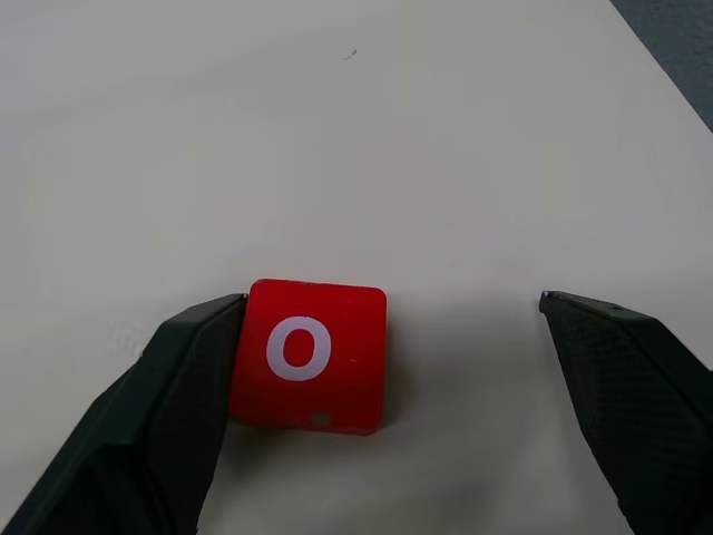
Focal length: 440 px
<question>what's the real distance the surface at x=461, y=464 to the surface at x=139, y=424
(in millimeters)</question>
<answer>65</answer>
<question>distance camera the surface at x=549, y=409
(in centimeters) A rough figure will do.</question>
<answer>10</answer>
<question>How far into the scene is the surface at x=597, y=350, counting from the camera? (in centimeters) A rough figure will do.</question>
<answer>8</answer>
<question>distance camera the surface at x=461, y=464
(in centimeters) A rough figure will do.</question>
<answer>9</answer>
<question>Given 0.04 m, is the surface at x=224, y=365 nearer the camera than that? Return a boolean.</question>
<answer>false</answer>
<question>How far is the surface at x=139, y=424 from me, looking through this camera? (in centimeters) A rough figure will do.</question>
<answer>6</answer>
